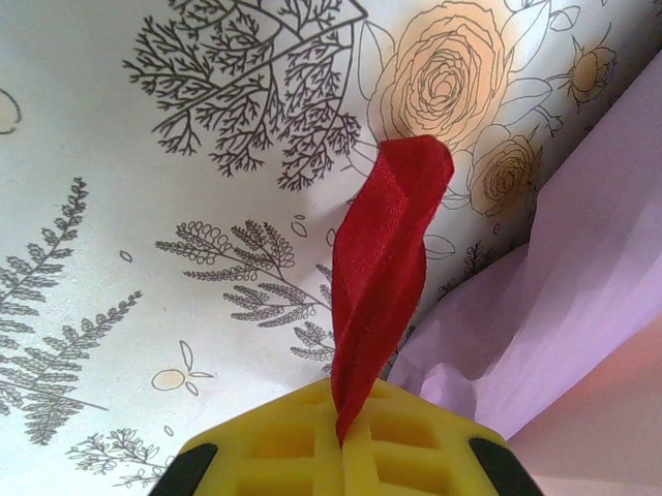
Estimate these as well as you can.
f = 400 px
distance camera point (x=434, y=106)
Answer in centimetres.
About 10.1 centimeters.
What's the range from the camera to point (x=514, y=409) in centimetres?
About 10.5 centimeters.
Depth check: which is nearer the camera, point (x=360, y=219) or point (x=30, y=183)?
Point (x=30, y=183).
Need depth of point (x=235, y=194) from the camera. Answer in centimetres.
About 8.9 centimeters.
